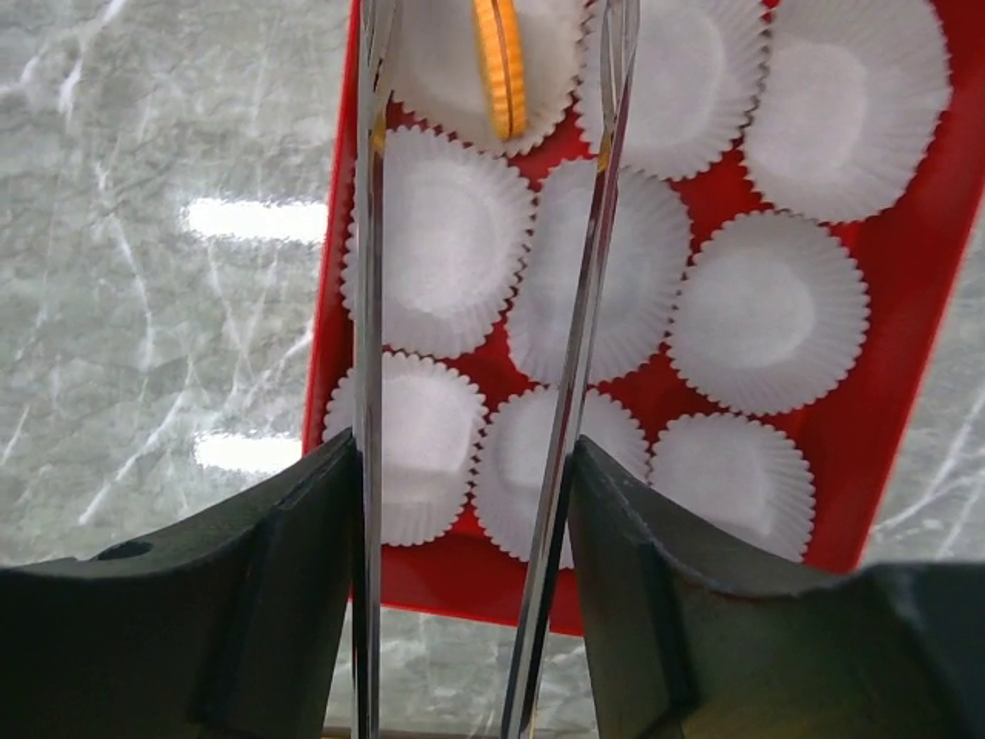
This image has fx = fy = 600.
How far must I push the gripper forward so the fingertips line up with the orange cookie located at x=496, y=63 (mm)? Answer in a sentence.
For the fingertips to be even with the orange cookie located at x=496, y=63, the arm must advance 124 millimeters.
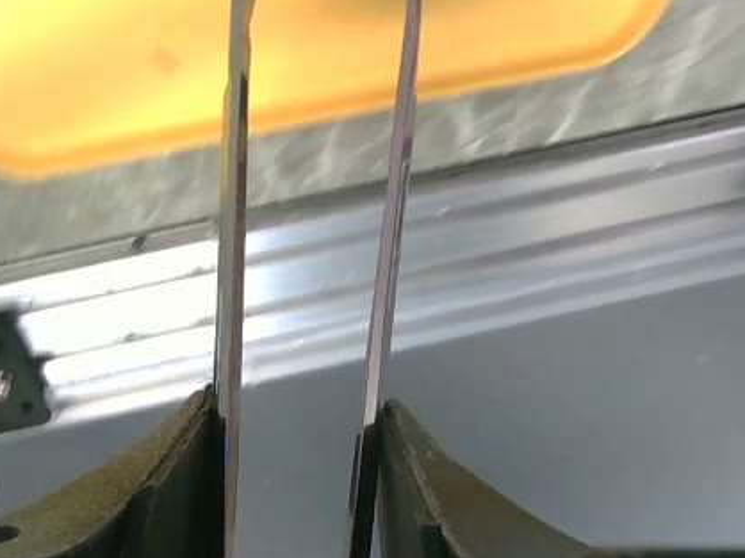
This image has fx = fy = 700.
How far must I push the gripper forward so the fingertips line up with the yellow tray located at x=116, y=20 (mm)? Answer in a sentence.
For the fingertips to be even with the yellow tray located at x=116, y=20, the arm must advance 185 millimeters.
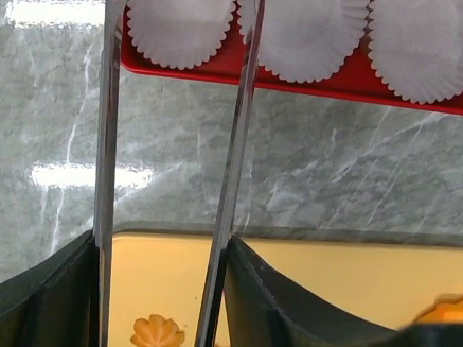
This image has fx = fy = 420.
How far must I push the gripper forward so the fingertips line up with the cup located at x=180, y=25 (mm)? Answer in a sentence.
For the fingertips to be even with the cup located at x=180, y=25, the arm must advance 154 millimeters.
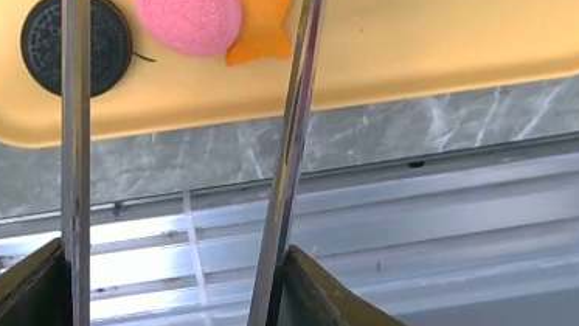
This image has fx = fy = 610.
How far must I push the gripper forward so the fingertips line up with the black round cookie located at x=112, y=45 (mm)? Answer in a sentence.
For the fingertips to be even with the black round cookie located at x=112, y=45, the arm must advance 123 millimeters.
